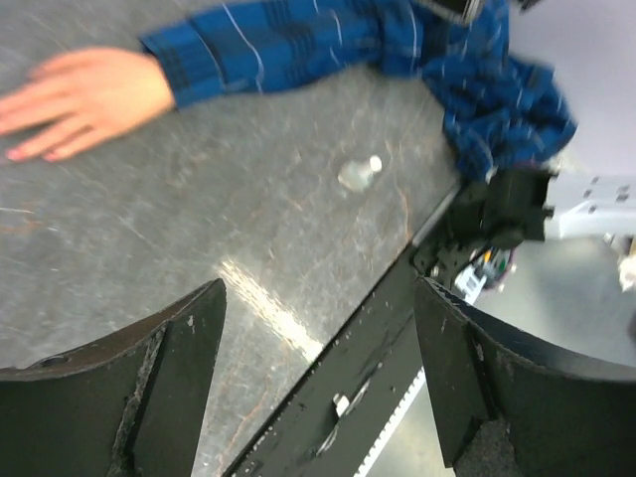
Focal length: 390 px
Point 109,319 lies at roughly 14.4 inches from the camera.
Taking depth into account, point 109,319 and point 386,154 are 15.2 inches apart.
Looking through the camera, point 354,80 is about 21.1 inches away.
